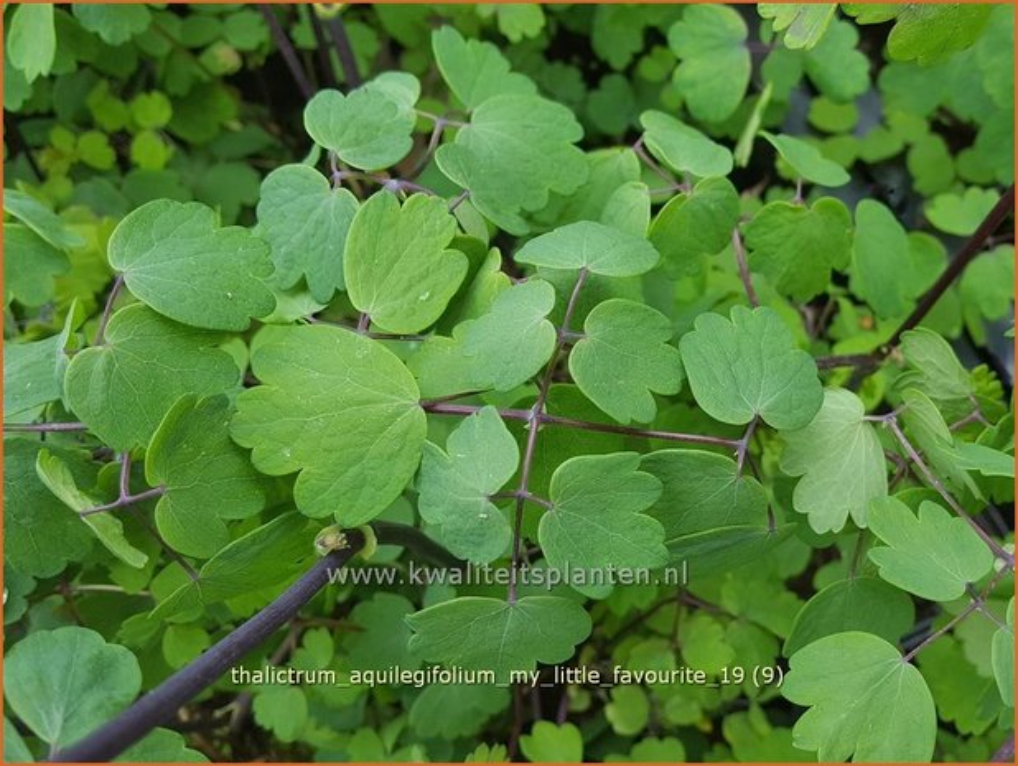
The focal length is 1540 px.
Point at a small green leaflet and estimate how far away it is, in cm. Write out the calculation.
Pixel: (331, 419)
Edge pixels: (264, 328), (391, 501)
Size in pixels = sqrt((391 - 264)^2 + (501 - 328)^2) = 215 px
Actual size: about 3.0 cm
Depth = focal length * actual size / size in pixels = 1540 * 3.0 / 215 = 21.5 cm
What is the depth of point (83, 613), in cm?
25.7
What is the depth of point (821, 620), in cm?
23.6
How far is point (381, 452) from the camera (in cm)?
21.5
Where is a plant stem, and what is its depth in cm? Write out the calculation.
Pixel: (532, 437)
Edge pixels: (509, 602), (582, 269)
Size in pixels = sqrt((582 - 509)^2 + (602 - 269)^2) = 341 px
Actual size: about 4.8 cm
Depth = focal length * actual size / size in pixels = 1540 * 4.8 / 341 = 21.7 cm
